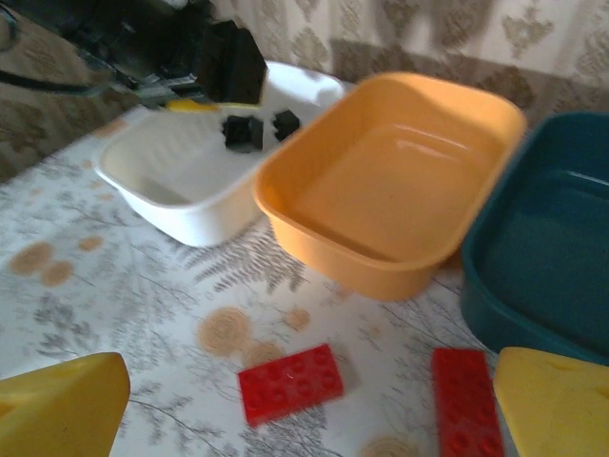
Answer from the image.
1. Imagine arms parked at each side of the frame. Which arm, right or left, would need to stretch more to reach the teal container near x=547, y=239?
left
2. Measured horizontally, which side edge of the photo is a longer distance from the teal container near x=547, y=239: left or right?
left
